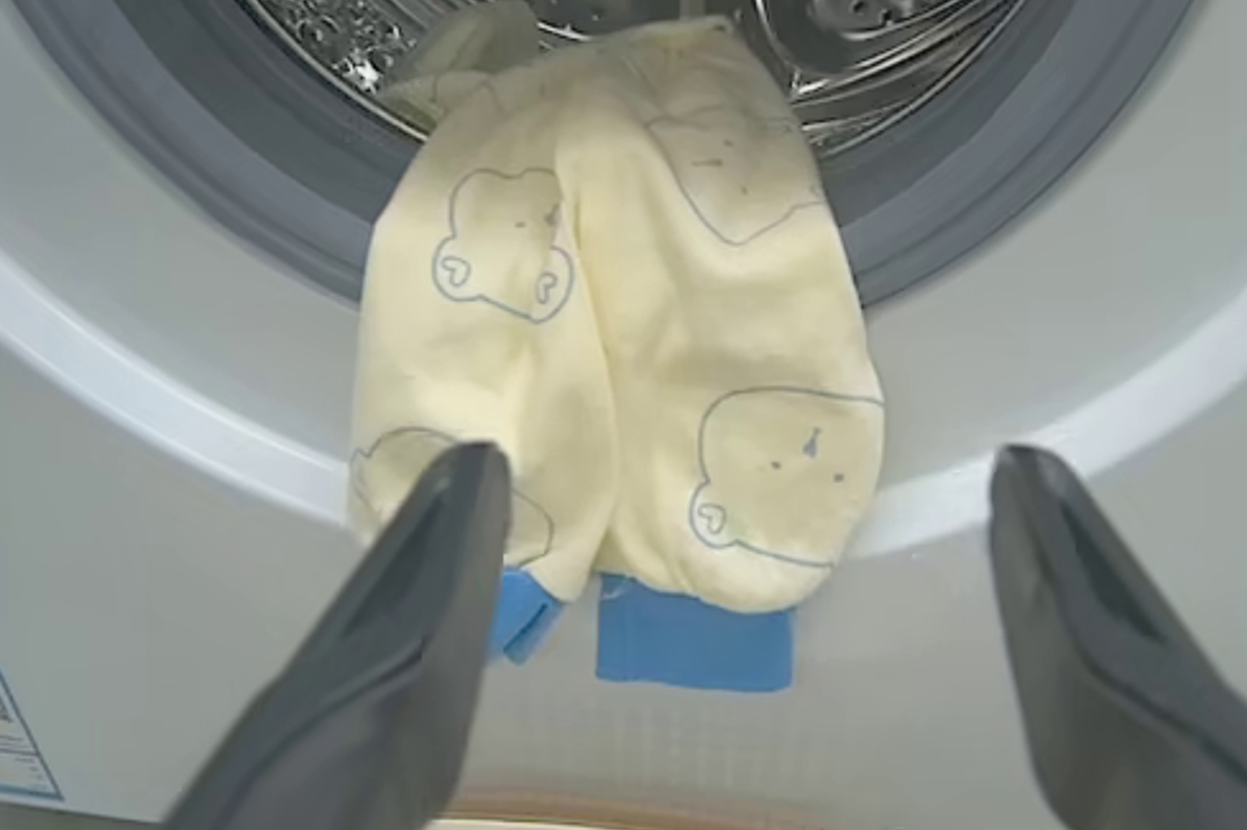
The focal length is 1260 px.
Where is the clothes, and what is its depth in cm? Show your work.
Pixel: (622, 358)
Opposite edges: (366, 296), (861, 324)
Apparent size = sqrt((861 - 366)**2 + (324 - 296)**2) = 496 px
Physical size ~ 14.3 cm
Depth = focal length * physical size / apparent size = 1260 * 14.3 / 496 = 36.3 cm
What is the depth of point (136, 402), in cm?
39.5
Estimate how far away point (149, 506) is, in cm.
41.2
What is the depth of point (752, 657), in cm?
40.3
